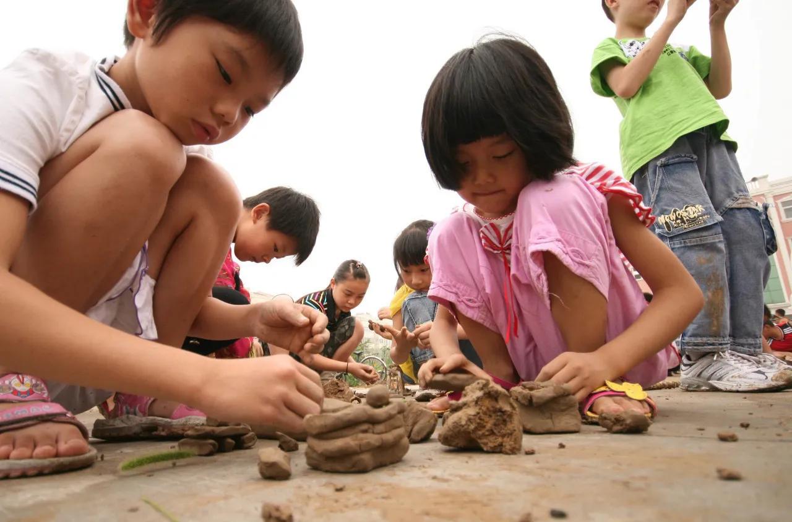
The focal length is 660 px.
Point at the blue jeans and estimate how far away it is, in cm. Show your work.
Location: (713, 239)
Edges: (684, 135), (744, 352)
Size in the image = sqrt((744 - 684)^2 + (352 - 135)^2) = 225 px
Real size ≈ 50.2 cm
Distance = focal length * real size / size in the image = 660 * 50.2 / 225 = 147.3 cm
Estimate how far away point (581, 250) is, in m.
1.073
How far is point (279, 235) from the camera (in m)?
1.955
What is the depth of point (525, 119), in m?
1.142
